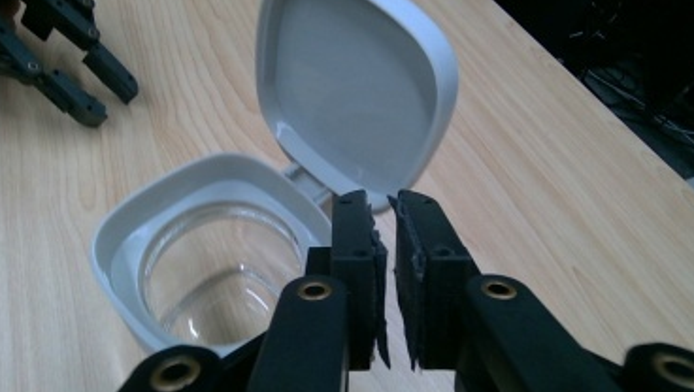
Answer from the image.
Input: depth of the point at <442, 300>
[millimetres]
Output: Close to 76 mm.
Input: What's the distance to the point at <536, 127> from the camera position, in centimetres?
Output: Around 38.5 cm.
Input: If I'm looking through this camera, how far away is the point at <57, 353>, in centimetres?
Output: About 20.5 cm from the camera.
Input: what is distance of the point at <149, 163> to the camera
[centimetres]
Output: It's about 28.1 cm away.
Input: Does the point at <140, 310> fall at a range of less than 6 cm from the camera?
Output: no
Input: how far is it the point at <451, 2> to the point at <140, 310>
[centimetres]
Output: Somewhere around 48.6 cm.
